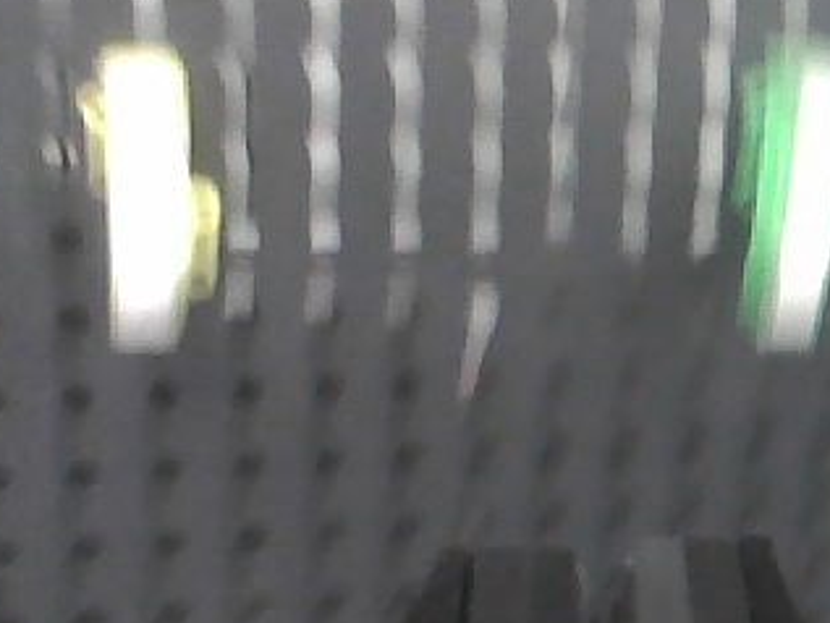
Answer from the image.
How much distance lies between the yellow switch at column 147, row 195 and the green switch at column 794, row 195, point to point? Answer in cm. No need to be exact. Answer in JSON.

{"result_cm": 13}

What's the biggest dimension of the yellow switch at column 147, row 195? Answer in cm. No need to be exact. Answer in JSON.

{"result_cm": 6}

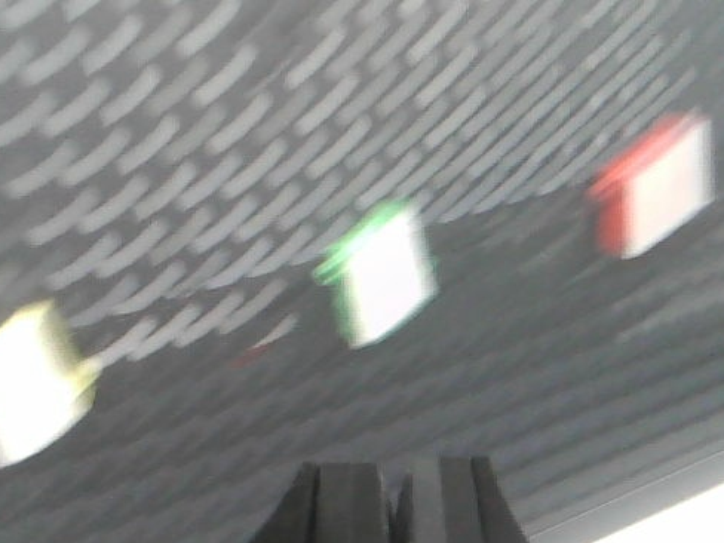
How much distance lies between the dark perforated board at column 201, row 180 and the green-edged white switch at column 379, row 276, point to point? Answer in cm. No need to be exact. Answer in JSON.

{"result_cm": 8}

